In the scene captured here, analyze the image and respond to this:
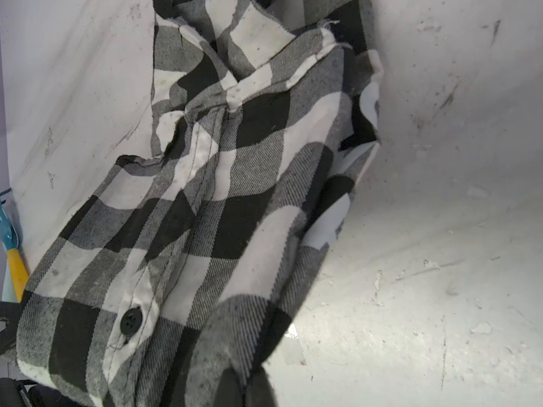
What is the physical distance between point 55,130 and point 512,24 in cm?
52.1

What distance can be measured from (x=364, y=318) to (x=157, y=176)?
0.604 feet

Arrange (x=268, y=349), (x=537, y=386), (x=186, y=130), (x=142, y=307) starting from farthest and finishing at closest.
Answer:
1. (x=186, y=130)
2. (x=537, y=386)
3. (x=142, y=307)
4. (x=268, y=349)

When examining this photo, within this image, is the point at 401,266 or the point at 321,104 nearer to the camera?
the point at 321,104

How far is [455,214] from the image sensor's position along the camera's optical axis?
19.3cm

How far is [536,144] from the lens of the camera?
176 millimetres

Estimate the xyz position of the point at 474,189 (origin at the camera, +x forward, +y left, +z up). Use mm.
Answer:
(189, -116, 7)

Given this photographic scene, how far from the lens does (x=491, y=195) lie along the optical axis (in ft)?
0.61

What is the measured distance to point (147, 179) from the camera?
0.802 ft

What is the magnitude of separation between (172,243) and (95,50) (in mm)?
331

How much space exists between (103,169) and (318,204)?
0.34 meters

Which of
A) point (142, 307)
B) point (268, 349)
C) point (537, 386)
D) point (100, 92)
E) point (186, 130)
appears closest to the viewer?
point (268, 349)

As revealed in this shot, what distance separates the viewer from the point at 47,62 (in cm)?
43.9

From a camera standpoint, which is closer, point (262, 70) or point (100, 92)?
point (262, 70)

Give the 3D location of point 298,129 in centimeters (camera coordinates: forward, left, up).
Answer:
(17.7, -1.4, 4.0)

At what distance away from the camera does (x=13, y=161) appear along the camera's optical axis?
0.52 meters

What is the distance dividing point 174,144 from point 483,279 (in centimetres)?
23.2

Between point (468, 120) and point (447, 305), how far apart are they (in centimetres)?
10.3

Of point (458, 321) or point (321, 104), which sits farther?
point (458, 321)

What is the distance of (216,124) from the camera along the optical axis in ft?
0.74

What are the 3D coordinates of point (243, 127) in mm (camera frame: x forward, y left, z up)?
(215, 21, 50)

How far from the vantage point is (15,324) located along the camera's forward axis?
18.6 centimetres

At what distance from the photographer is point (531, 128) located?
17.7 cm
